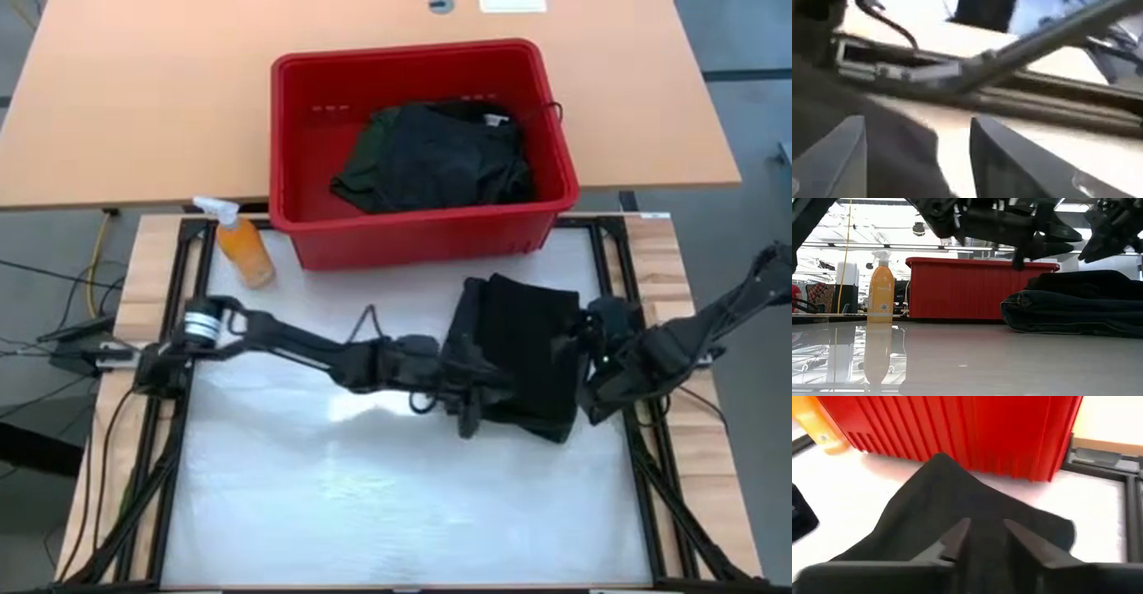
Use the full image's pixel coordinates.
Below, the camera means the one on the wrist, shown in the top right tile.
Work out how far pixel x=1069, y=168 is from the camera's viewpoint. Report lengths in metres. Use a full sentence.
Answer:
Along the camera's viewing axis, pixel x=1069, y=168 is 0.082 m out.
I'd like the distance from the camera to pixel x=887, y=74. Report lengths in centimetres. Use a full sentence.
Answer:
Pixel x=887, y=74 lies at roughly 40.3 cm from the camera.
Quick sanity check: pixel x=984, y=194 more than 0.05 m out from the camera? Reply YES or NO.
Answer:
YES
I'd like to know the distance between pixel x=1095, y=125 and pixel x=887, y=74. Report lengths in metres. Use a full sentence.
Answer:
A straight line from pixel x=1095, y=125 to pixel x=887, y=74 would be 0.218 m long.
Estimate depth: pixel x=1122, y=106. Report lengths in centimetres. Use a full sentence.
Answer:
From the lens, pixel x=1122, y=106 is about 48.9 cm away.
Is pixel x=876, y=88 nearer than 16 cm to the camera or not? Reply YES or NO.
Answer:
NO
